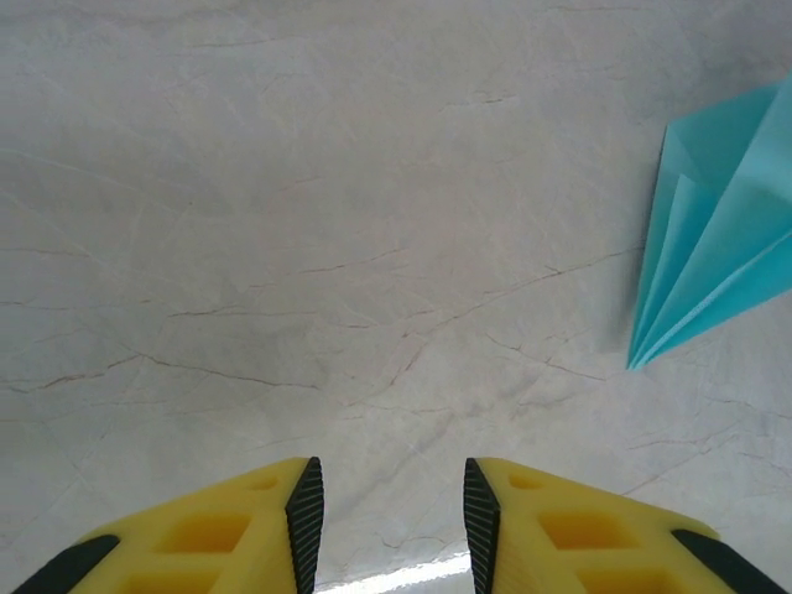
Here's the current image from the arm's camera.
Along where the gripper points, the separation between its tips and the paper plane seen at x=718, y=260 is 121 millimetres.
To reach the paper plane, the hand has to go right.
